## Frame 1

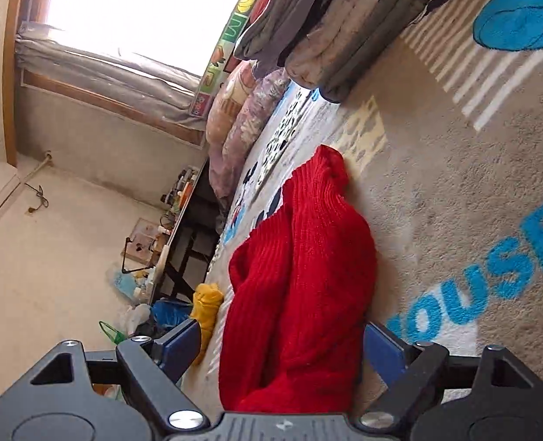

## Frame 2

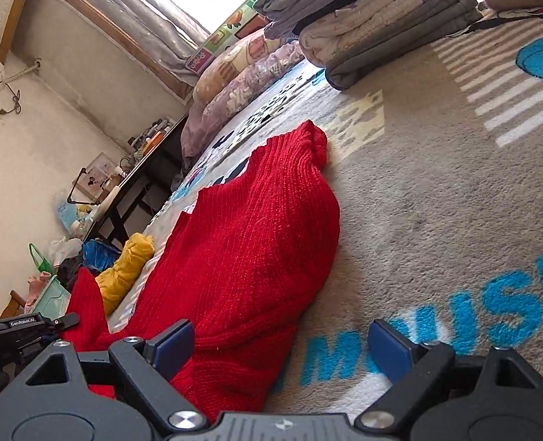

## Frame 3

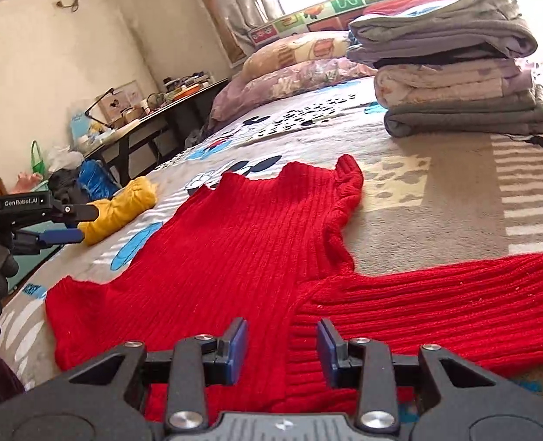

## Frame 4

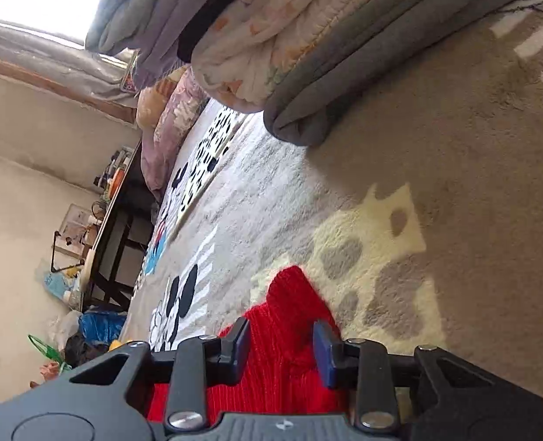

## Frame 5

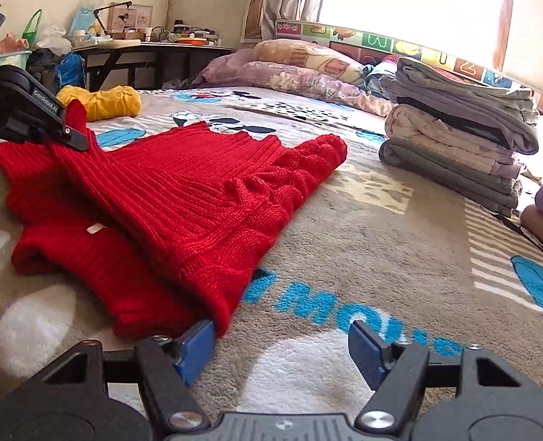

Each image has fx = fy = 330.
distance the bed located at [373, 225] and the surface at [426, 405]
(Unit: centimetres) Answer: 20 cm
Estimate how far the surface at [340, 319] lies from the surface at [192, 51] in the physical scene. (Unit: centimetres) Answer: 221 cm
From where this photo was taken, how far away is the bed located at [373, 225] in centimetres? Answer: 30 cm
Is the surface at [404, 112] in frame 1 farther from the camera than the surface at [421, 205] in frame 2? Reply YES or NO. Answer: YES
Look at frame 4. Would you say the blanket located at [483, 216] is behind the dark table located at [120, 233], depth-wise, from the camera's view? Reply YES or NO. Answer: NO
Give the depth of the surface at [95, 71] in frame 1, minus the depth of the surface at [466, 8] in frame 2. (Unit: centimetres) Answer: 138 cm
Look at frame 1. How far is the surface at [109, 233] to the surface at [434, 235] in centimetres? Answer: 240 cm
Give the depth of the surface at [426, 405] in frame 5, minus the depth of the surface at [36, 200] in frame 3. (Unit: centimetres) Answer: -14 cm
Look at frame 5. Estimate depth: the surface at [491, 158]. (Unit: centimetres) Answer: 42 cm
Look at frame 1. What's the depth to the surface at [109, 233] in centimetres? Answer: 220 cm
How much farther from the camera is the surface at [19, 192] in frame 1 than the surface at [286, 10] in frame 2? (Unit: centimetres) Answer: 164 cm
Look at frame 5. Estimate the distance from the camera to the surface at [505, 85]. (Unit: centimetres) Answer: 127 cm
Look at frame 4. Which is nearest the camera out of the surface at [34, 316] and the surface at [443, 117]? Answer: the surface at [443, 117]
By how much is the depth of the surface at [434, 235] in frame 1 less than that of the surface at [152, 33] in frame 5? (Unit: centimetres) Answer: 159 cm
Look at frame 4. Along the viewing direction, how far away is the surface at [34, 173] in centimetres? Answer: 190 cm
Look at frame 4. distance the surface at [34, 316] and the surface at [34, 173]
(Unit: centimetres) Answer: 105 cm
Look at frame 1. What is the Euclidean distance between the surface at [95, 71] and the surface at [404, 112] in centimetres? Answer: 202 cm
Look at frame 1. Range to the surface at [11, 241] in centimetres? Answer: 179 cm
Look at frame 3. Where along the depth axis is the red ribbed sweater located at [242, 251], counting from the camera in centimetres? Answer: 32 cm
